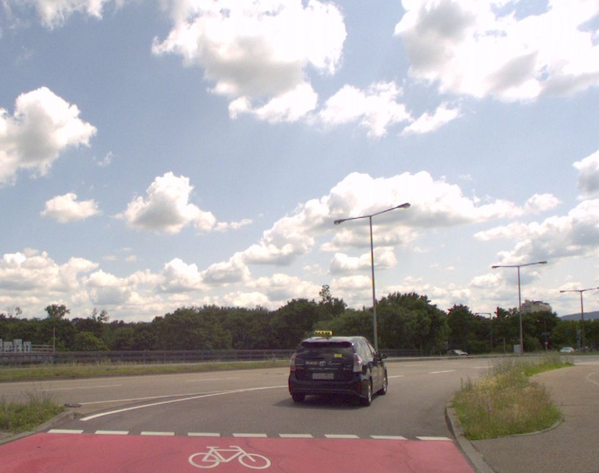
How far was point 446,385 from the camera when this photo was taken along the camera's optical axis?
18.8 meters

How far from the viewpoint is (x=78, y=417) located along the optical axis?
884 centimetres

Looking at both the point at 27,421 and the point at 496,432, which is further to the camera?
the point at 496,432

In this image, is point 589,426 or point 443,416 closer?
point 589,426

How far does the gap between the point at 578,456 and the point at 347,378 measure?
5073mm

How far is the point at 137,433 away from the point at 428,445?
4.28 metres

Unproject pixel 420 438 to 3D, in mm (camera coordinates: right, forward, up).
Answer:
(1803, 8705, -3066)

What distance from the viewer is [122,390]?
1436cm

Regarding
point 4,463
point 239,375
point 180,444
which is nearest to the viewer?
point 4,463

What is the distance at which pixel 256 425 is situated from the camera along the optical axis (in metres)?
9.25

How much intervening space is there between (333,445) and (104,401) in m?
6.12

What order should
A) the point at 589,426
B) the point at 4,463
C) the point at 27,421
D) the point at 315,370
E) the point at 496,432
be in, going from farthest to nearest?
1. the point at 315,370
2. the point at 589,426
3. the point at 496,432
4. the point at 27,421
5. the point at 4,463

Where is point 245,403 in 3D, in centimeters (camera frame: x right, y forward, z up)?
(-119, 1205, -366)

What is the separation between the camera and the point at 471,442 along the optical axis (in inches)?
336

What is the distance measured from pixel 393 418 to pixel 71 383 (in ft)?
35.9

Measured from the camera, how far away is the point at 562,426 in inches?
379

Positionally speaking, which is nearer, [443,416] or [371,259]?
[443,416]

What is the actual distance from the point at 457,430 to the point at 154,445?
4.95 m

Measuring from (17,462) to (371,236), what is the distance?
36639 millimetres

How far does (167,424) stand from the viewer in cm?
885

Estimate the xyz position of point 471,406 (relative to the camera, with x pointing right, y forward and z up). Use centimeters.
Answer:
(314, 1102, -319)

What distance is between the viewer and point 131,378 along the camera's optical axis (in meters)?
19.7

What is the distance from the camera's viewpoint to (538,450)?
7729mm
